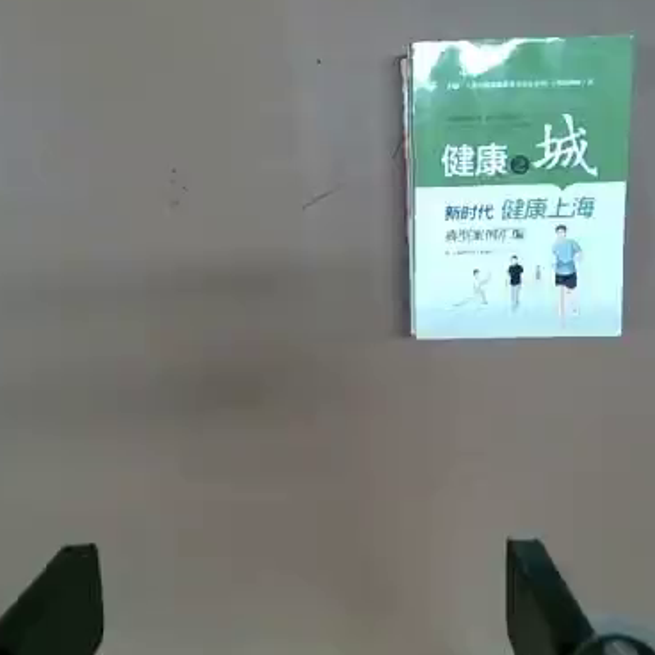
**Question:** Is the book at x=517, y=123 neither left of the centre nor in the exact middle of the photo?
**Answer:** Yes

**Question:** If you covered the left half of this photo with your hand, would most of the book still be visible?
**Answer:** Yes

